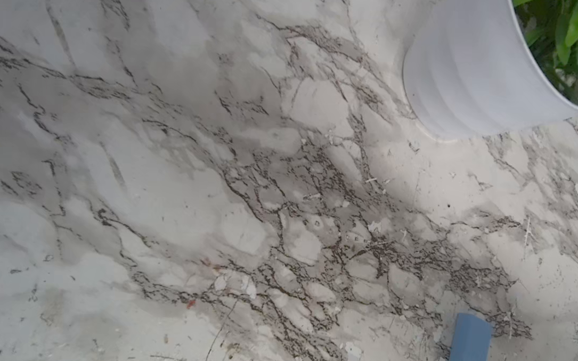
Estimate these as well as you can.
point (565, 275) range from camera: 343mm
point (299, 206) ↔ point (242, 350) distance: 94mm
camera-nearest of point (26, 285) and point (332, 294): Point (26, 285)
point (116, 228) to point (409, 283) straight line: 206mm
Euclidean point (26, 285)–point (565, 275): 455mm
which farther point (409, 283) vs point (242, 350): Point (409, 283)
